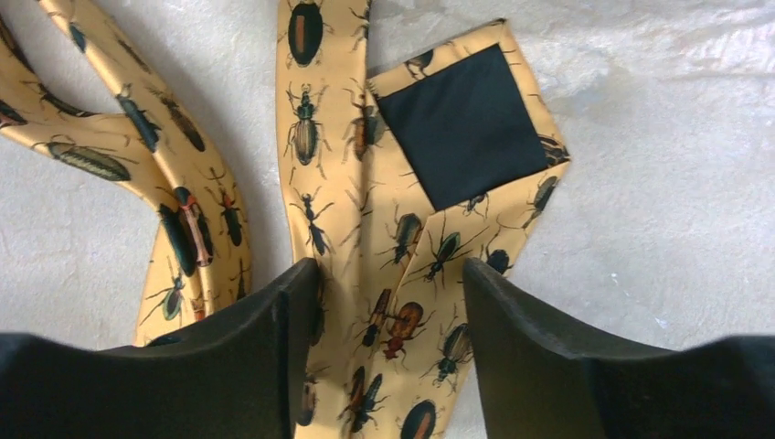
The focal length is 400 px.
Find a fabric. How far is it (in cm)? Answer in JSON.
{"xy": [418, 191], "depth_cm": 15.0}
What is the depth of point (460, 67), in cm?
14.4
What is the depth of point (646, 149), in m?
0.15
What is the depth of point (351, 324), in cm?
14.3
